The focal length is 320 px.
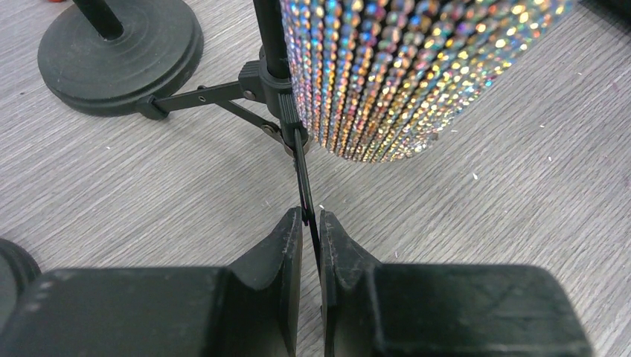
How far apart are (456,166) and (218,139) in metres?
0.151

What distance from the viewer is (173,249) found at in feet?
0.592

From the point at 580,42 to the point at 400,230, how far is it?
0.659ft

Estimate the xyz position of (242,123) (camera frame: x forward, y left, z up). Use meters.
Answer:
(0.213, 0.048, 0.037)

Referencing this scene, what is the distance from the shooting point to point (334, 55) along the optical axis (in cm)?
6.1

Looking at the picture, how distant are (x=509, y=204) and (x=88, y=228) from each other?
0.246 meters

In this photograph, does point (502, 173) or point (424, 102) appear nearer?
point (424, 102)

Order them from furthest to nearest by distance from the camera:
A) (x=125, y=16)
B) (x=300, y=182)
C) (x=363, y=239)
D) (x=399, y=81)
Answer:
(x=125, y=16) → (x=363, y=239) → (x=300, y=182) → (x=399, y=81)

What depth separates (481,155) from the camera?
0.650 ft

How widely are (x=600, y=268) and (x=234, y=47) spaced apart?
10.52 inches

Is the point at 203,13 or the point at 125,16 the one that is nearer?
the point at 125,16

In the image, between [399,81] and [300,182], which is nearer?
[399,81]

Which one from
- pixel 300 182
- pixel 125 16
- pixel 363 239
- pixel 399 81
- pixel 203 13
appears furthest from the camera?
pixel 203 13

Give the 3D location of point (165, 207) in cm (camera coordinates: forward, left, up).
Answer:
(19.1, 8.9, -1.6)

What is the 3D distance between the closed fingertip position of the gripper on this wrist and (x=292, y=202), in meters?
0.042

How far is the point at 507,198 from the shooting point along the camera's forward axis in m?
0.186

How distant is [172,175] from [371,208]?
0.405 feet

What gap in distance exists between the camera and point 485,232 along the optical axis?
17.9cm

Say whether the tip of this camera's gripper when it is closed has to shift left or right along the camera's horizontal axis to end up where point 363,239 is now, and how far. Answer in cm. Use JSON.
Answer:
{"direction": "right", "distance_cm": 3.0}

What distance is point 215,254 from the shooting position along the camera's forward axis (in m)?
0.178

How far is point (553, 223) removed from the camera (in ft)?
0.589

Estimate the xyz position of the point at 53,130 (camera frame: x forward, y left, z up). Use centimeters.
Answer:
(21.5, 17.8, 3.3)

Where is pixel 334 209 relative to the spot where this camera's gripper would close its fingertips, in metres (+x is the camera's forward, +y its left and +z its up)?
(0.037, -0.014, 0.001)

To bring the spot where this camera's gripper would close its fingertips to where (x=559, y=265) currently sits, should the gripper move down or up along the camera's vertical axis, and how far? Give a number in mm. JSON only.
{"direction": "down", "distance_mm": 28}

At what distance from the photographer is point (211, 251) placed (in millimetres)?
179

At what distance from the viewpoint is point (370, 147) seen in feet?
0.280

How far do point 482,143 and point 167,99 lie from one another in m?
0.195
